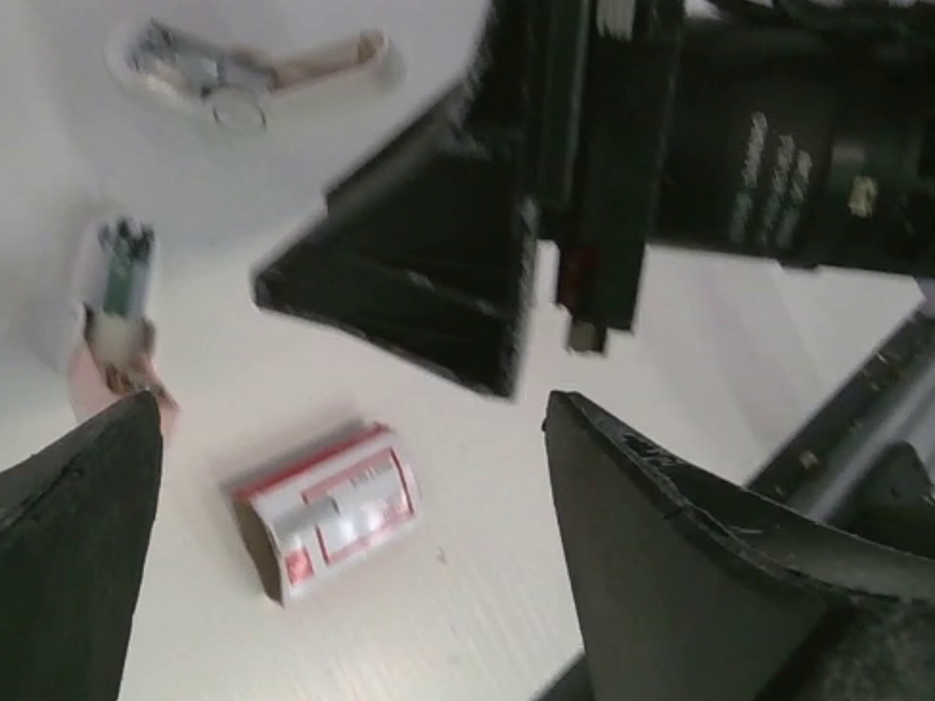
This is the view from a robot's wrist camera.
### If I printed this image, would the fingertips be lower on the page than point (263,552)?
no

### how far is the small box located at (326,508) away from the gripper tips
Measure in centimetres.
14.6

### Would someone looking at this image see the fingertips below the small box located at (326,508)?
no

